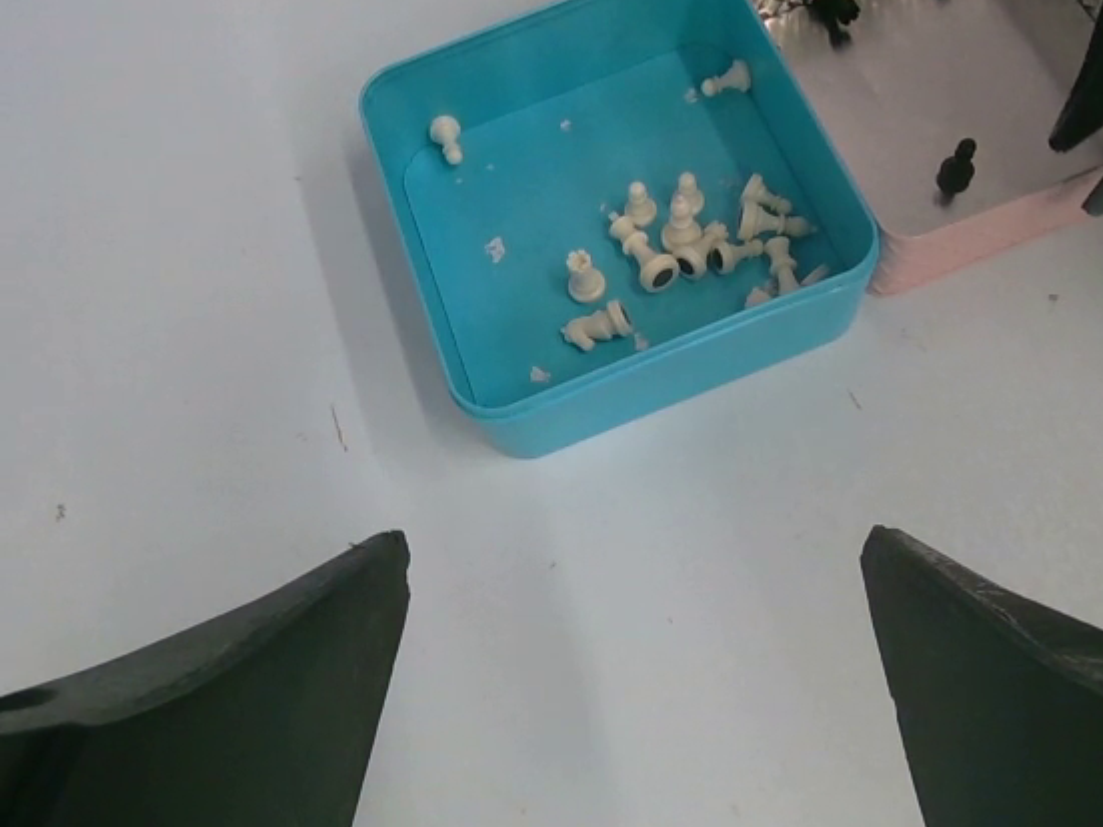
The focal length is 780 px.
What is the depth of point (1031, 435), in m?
0.34
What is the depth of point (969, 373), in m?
0.35
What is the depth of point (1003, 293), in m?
0.36
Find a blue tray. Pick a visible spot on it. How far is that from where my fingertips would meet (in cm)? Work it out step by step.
Where the fingertips would meet: pixel (637, 545), depth ≈ 14.9 cm
Blue tray: pixel (575, 97), depth ≈ 40.7 cm
Forward = object depth − fingertip depth = 40.7 − 14.9 = 25.8 cm
Right of the fingertips ≈ -3.6 cm
Down from the fingertips ≈ -20.3 cm
Distance = √(forward² + right² + down²) = √(25.8² + (-3.6)² + (-20.3)²) = 33.0 cm
